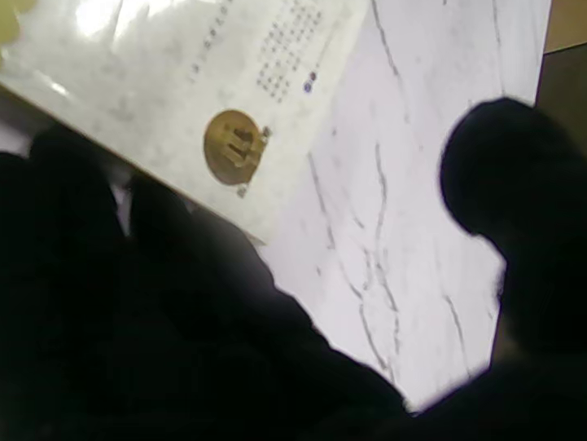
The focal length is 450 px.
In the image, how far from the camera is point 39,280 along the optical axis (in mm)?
80

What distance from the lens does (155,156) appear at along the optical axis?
12.8 cm

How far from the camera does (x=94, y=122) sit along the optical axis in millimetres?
114

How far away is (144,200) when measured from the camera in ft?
0.411

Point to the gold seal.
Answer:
[234, 146]

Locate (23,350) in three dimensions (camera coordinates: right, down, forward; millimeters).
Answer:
(-48, 23, 73)

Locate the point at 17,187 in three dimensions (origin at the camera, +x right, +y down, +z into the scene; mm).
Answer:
(-60, -7, 88)

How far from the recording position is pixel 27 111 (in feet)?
0.360

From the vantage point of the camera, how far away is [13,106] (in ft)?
0.353

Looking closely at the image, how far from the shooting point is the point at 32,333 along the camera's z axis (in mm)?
75

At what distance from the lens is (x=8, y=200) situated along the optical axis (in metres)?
0.085
